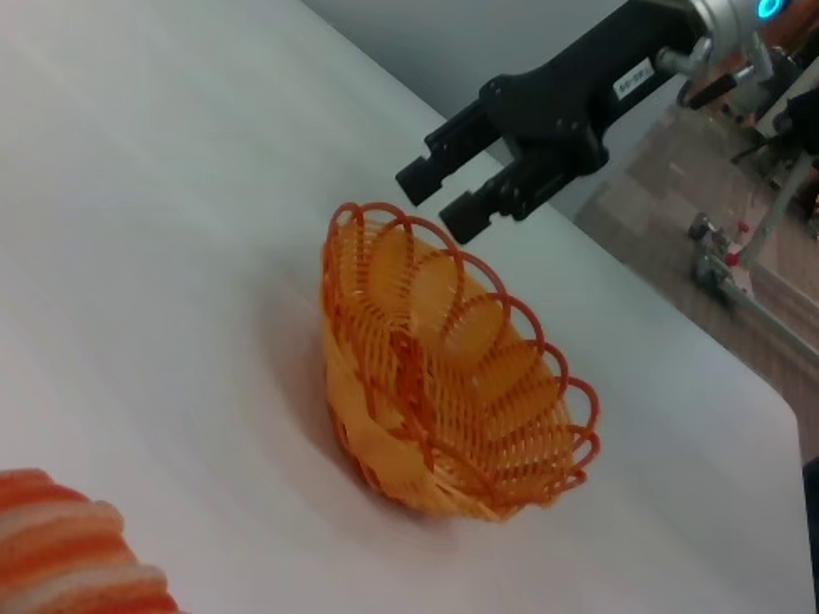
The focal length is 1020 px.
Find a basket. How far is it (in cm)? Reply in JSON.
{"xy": [489, 392], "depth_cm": 44.0}
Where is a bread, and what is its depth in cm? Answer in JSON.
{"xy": [14, 542], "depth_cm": 22.6}
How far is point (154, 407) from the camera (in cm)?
34.5
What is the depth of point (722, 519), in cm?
54.5
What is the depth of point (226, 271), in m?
0.442
